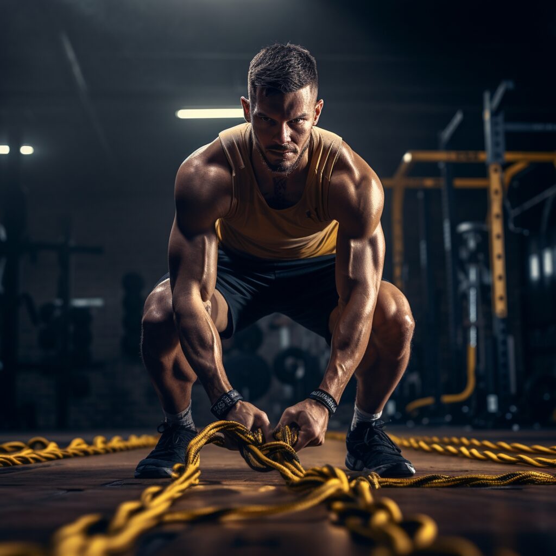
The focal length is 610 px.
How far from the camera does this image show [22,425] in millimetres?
5824

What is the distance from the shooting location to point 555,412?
4.70 m

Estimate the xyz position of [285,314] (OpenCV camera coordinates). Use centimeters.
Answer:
(2, 12, 201)

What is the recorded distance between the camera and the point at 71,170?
23.4 ft

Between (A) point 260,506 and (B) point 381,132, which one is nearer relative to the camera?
(A) point 260,506

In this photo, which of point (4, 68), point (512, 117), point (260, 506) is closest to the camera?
point (260, 506)

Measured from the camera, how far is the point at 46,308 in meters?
6.09

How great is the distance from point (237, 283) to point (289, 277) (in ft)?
0.52

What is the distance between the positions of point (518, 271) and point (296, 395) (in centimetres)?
349

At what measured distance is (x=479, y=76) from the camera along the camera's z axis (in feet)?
16.9

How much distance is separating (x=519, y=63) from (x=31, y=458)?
4.72 meters

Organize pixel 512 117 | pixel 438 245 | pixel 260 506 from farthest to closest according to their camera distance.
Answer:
pixel 438 245 > pixel 512 117 > pixel 260 506

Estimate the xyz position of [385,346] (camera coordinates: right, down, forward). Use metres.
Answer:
(0.31, 0.19, 1.72)

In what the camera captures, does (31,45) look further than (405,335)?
Yes

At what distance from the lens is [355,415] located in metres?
1.73

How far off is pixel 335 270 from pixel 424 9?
3292mm

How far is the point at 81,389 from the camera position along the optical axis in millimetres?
5727

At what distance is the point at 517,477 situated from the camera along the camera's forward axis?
47.3 inches

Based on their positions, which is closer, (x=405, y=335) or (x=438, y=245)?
(x=405, y=335)

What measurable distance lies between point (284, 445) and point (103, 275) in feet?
22.1

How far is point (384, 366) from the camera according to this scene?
5.67 ft

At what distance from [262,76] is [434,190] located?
18.6 feet

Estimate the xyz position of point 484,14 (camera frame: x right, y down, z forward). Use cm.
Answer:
(147, -189, 434)
